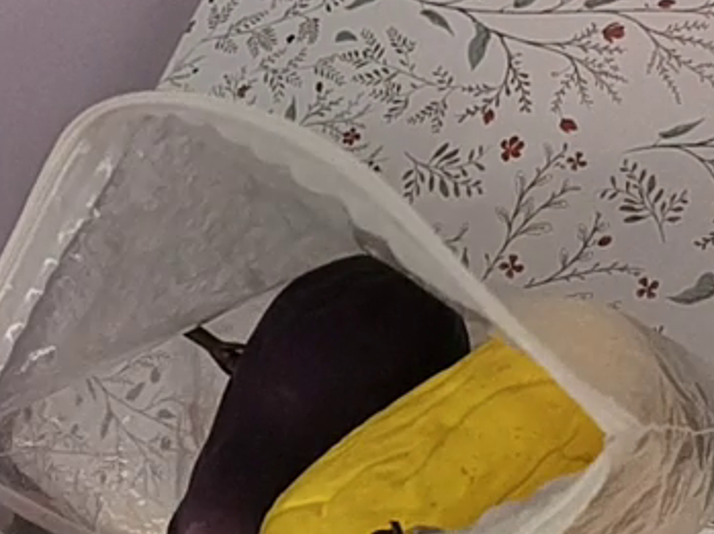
I'd like the distance from the camera to the surface at (25, 62). Give it in cm. Return JSON.

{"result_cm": 59.7}

Could you check which is nearer to the camera, the surface at (25, 86) or the surface at (708, 250)? Return JSON.

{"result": "surface at (708, 250)"}

Given the surface at (459, 236) and the surface at (684, 256), return the one farther from the camera. Return JSON.

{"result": "surface at (459, 236)"}

Now determine: the surface at (453, 193) or the surface at (616, 240), which is farther from the camera? Return JSON.

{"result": "surface at (453, 193)"}

For the log: distance between the surface at (459, 236) and the surface at (708, 250) in cm? Return JSON.

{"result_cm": 15.4}

